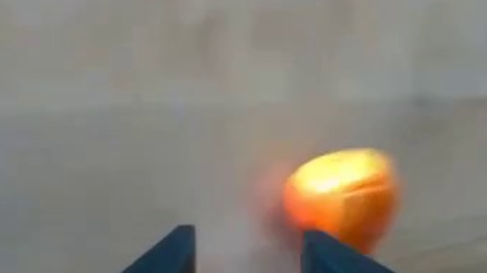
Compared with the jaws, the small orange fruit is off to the right.
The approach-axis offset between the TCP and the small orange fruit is 1 in.
